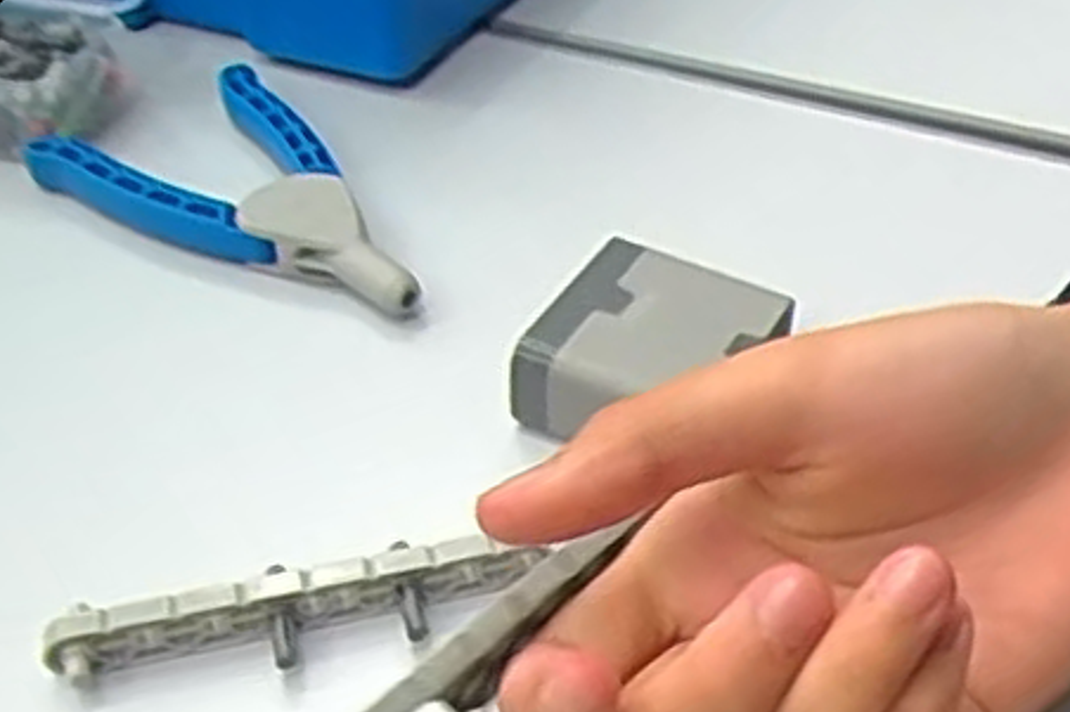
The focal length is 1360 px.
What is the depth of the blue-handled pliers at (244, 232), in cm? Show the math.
Edge pixels: (21, 149), (417, 280)
Actual span across the view ~ 11.6 cm
Span in the image = sqrt((417 - 21)**2 + (280 - 149)**2) = 417 px
Distance = focal length * actual span / span in the image = 1360 * 11.6 / 417 = 37.8 cm
